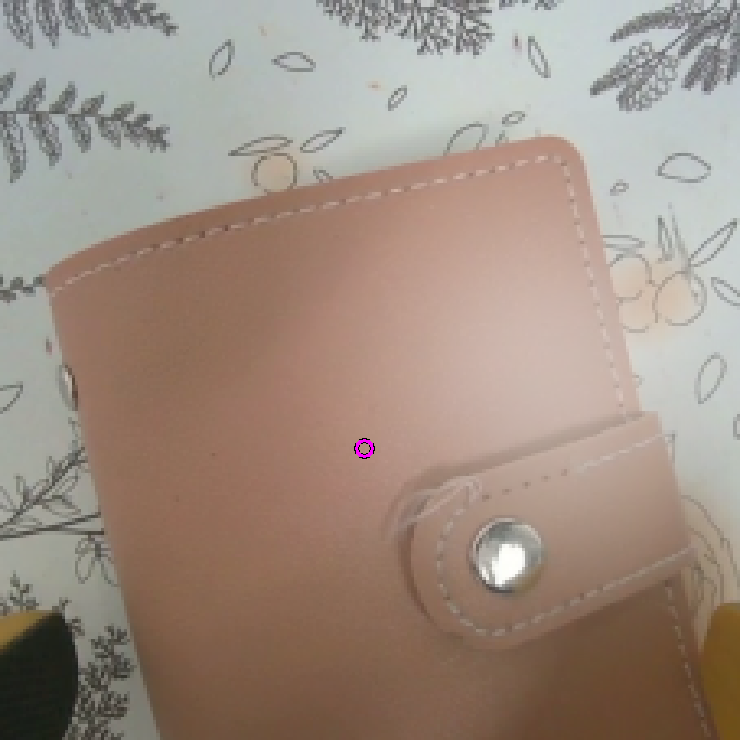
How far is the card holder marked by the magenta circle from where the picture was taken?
80 millimeters.
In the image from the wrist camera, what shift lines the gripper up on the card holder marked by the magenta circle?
3 millimeters left, then 32 millimeters up.
